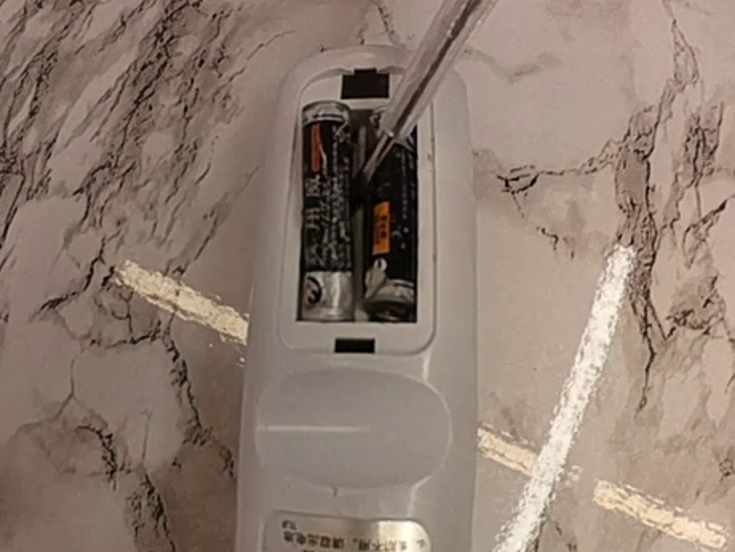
**Question:** what is distance of the white remote control seen at <357, 452> to the camera
In m, please.
**Answer:** Depth: 0.08 m.

**Question:** Is the point at <384, 440> farther from the camera than the point at <716, 274>, or is it the other way around?
**Answer:** the point at <716, 274>

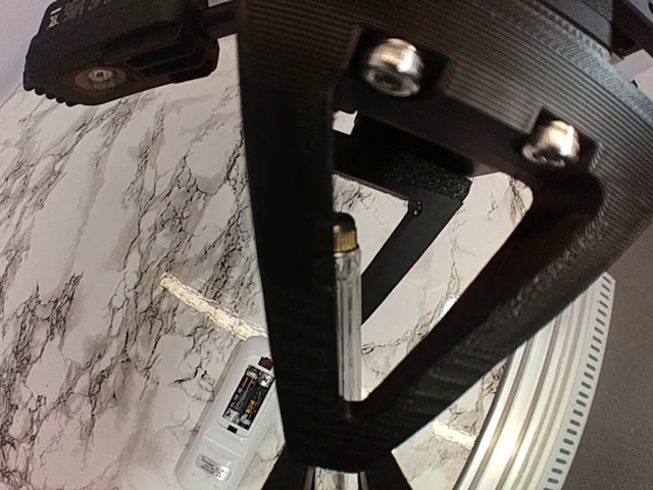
**Question:** what is distance of the point at <207, 83> to the camera
In m, please.
**Answer:** Depth: 0.34 m.

**Question:** Is the point at <73, 125> farther from the camera than the stick seen at <348, 316>, or is it the other way around?
**Answer:** the point at <73, 125>

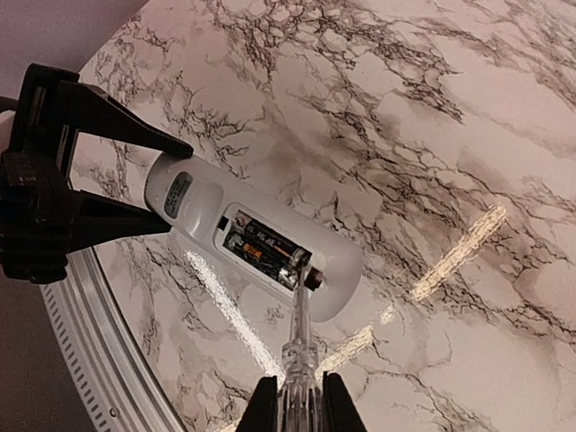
**Question:** what is distance of the point at <454, 336> to the camera
In m, please.
**Answer:** Depth: 0.23 m.

**Question:** Is the point at <490, 140> farther from the camera than the thin stick seen at <298, 329>, or is it the other way around?
**Answer:** the point at <490, 140>

